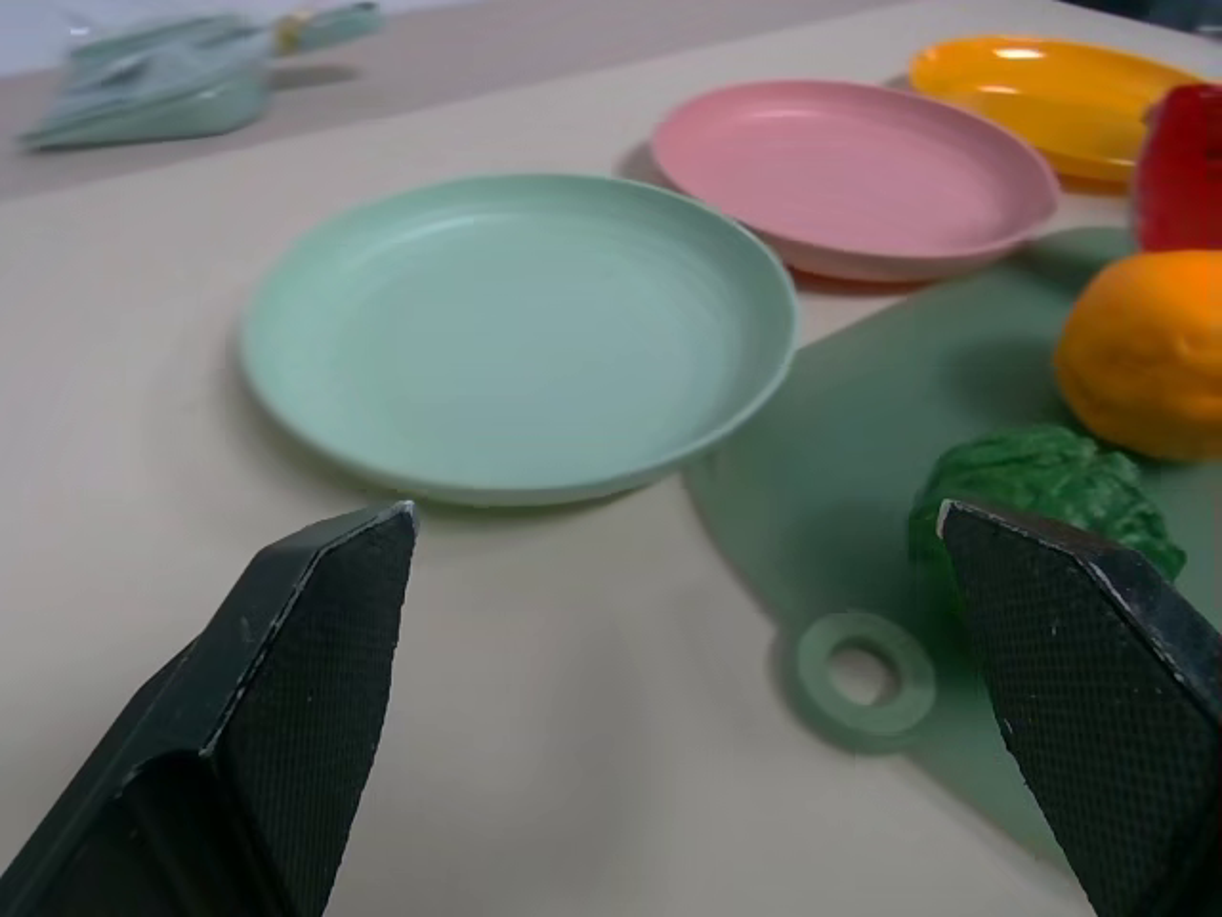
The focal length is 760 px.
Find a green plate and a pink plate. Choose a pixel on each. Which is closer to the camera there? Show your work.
Green plate: pixel (514, 335), depth ~ 28.8 cm
Pink plate: pixel (856, 174), depth ~ 39.0 cm
Comparison: 28.8 < 39.0
Answer: green plate
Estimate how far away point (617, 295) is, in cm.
30.7
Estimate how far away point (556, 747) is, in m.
0.18
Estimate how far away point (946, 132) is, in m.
0.41
